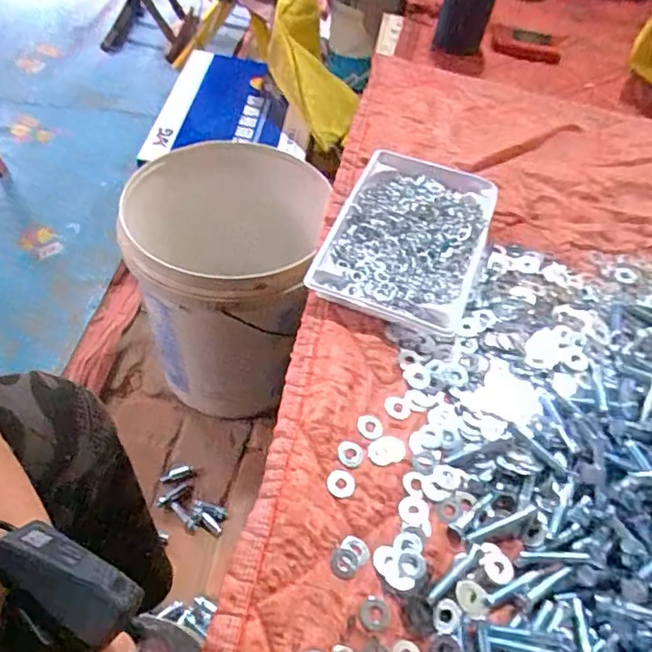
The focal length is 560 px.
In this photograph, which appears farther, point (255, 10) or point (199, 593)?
point (255, 10)

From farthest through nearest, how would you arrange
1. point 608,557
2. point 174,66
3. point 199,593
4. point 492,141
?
point 174,66 > point 199,593 > point 492,141 > point 608,557

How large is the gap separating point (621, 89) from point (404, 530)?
737 mm

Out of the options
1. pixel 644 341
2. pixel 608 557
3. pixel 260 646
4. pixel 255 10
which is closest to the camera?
pixel 260 646

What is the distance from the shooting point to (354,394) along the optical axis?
500mm

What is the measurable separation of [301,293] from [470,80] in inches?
14.23

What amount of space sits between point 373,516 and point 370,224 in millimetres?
308

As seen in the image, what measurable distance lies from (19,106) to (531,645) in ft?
4.76

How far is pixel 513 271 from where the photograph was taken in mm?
599

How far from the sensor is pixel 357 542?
42.4 centimetres

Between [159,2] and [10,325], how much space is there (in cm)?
84.2

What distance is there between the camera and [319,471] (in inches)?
17.83

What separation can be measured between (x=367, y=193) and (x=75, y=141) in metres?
0.93

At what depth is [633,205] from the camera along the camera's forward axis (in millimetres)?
666

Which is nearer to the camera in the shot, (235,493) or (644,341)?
(644,341)

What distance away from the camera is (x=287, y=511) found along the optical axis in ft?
1.40

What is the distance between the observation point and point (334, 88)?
3.501ft

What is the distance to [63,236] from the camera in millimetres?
1140

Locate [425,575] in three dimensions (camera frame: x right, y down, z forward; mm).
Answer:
(73, 184, 414)

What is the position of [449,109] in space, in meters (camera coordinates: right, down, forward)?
(0.157, -0.275, 0.733)

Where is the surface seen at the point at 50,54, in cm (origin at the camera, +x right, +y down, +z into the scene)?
(-65.1, -64.0, 131.3)

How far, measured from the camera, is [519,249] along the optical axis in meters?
0.62

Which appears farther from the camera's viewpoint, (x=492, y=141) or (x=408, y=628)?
(x=492, y=141)
